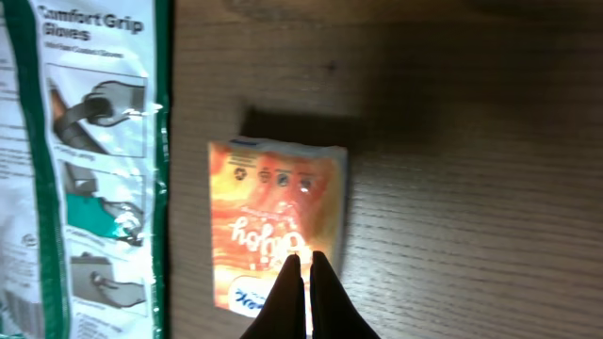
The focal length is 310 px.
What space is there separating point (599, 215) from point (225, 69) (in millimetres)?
153

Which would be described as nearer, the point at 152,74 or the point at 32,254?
the point at 152,74

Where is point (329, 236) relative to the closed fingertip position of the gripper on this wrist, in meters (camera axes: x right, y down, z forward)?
(0.012, -0.009, 0.021)

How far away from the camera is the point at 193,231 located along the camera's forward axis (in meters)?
0.160

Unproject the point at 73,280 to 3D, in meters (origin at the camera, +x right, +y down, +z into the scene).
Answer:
(-0.133, 0.066, 0.178)

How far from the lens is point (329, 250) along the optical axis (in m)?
0.117

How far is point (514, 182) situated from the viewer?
11.2cm

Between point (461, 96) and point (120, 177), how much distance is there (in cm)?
15.6

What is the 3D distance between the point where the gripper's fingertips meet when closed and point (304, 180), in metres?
0.035

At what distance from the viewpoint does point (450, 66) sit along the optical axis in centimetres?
10.9

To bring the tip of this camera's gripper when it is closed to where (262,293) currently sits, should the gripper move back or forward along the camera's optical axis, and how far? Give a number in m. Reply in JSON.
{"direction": "forward", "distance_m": 0.027}

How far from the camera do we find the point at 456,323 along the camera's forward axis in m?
0.132

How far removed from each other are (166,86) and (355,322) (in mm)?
127

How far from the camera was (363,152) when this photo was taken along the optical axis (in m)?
0.125

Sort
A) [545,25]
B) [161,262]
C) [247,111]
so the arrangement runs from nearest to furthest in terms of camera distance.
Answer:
[545,25] → [247,111] → [161,262]

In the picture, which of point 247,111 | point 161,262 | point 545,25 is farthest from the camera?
point 161,262

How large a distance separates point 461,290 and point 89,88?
18.9cm

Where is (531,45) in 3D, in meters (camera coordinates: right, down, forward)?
(0.078, -0.041, 0.101)

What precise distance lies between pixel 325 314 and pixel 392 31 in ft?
0.325

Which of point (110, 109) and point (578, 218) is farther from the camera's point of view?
point (110, 109)

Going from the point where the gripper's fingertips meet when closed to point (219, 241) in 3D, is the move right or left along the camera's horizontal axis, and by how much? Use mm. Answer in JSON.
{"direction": "left", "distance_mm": 32}

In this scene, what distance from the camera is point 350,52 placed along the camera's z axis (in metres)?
0.118

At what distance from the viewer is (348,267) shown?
0.140 metres

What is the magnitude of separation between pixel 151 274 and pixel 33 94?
0.109m

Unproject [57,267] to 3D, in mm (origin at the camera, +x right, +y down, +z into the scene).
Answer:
(-143, 59, 180)

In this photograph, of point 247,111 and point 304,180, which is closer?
point 304,180

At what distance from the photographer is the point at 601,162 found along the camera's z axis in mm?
104
